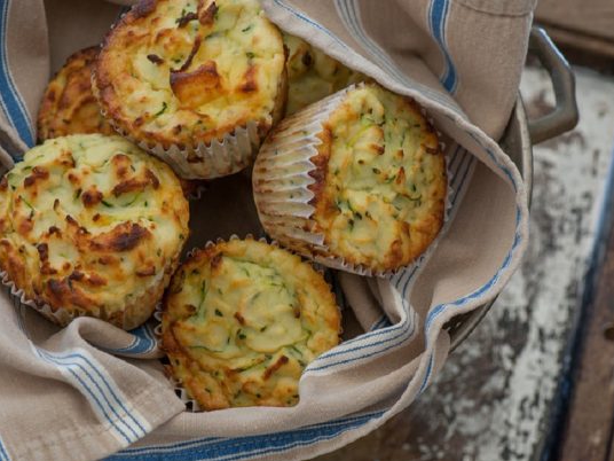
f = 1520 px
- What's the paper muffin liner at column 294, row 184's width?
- Looks like 7.2 cm.
